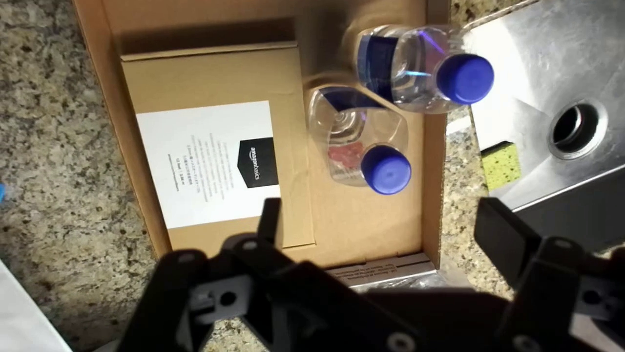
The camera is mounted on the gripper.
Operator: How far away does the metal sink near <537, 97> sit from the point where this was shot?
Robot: Approximately 60.2cm.
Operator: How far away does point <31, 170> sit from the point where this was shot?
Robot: Approximately 37.5cm.
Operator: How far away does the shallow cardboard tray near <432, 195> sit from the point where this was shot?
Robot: Approximately 43.2cm.
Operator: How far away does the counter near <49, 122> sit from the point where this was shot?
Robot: Approximately 36.1cm.
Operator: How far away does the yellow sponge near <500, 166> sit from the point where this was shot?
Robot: Approximately 61.7cm.
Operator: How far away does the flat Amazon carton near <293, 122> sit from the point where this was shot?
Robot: Approximately 36.8cm.
